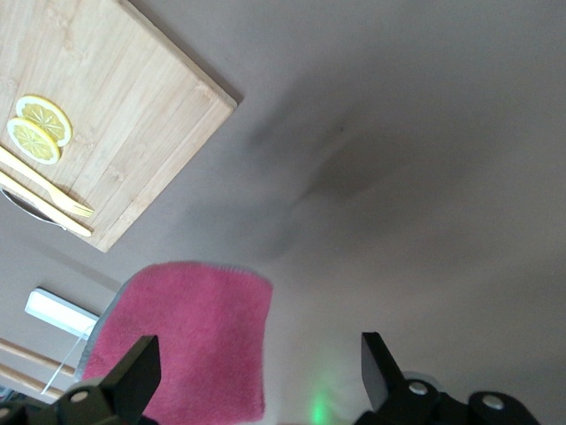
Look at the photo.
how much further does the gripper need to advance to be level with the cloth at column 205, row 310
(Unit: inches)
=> 3in from the fingertips.
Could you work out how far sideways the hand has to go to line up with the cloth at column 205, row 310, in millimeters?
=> Should be 45mm to the left.
